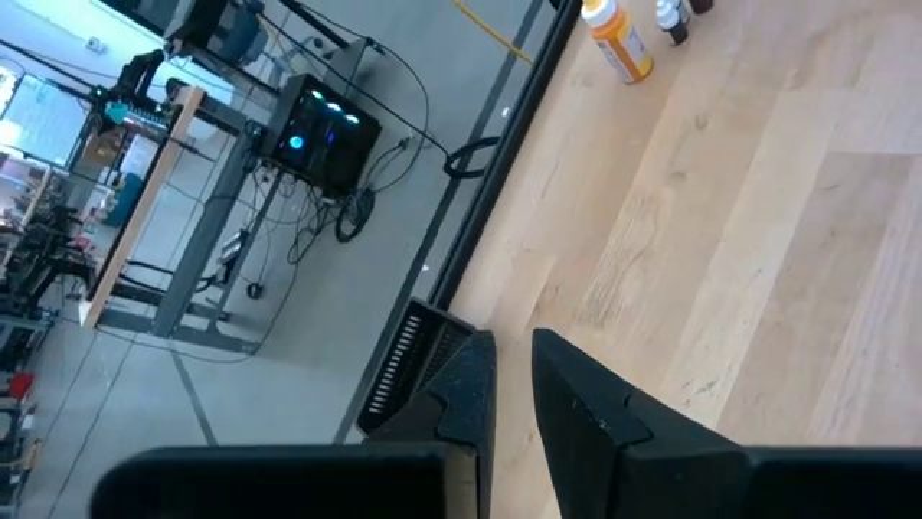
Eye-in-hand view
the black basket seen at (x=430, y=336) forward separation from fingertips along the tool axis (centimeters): 37.1
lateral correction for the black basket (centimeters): left 5.1
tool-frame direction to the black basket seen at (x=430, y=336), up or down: down
